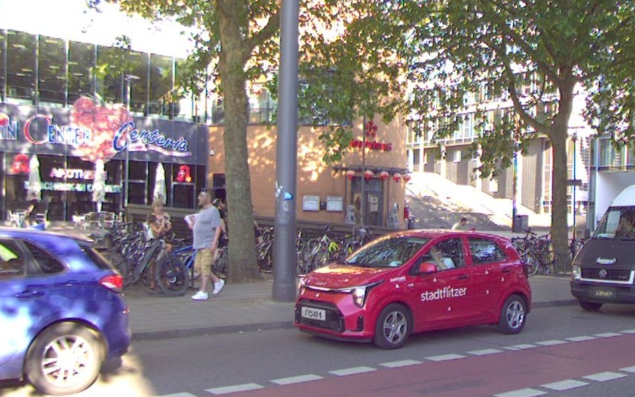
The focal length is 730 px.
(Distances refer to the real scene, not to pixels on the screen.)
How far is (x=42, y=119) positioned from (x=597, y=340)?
117 feet

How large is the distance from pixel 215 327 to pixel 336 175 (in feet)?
108

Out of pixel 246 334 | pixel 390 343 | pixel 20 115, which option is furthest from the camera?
pixel 20 115

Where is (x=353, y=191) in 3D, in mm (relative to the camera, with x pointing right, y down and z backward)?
(2231, -390, -43069)

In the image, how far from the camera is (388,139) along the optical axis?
44705 mm

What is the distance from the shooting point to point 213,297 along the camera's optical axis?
491 inches

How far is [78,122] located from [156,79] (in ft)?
29.6

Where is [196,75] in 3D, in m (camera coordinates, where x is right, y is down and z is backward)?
(-3.70, -3.63, -23.02)

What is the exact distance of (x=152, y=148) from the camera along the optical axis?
4298 centimetres

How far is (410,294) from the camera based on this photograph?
918 centimetres

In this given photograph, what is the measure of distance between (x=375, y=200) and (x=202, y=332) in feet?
114

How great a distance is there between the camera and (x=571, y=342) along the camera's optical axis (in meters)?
9.30

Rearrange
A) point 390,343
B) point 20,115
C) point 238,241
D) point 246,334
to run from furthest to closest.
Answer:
point 20,115 > point 238,241 > point 246,334 > point 390,343

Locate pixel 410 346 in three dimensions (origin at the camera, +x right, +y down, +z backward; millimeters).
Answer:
(1186, 1785, -8983)

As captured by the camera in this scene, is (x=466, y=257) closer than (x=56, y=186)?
Yes

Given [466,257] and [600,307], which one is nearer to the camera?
[466,257]

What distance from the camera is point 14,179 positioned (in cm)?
3888

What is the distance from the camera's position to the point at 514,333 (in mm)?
10237

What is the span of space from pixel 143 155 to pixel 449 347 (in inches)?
1411

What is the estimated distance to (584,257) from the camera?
13388mm

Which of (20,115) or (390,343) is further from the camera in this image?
(20,115)

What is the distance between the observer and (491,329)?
10.5m

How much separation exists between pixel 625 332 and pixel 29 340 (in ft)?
26.1
